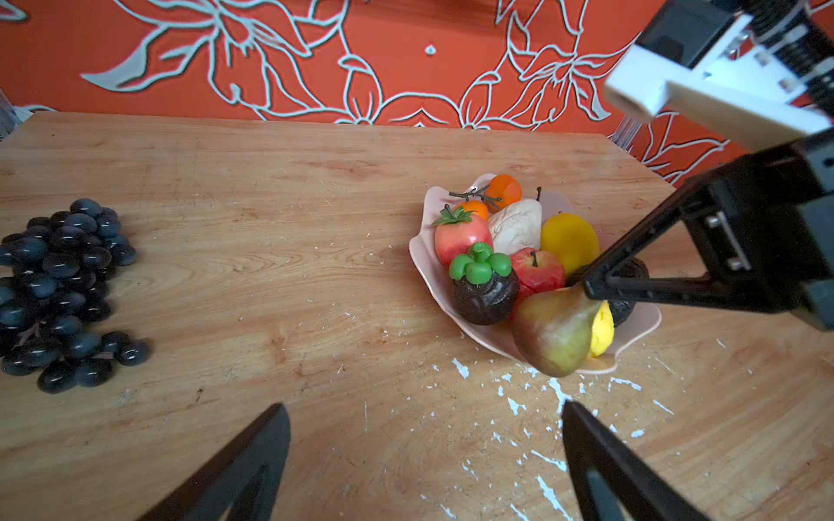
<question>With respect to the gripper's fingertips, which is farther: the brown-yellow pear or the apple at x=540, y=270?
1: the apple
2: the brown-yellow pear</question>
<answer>1</answer>
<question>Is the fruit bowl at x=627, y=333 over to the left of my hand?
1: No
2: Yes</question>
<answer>1</answer>
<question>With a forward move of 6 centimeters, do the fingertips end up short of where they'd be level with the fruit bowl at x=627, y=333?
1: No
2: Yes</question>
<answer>2</answer>
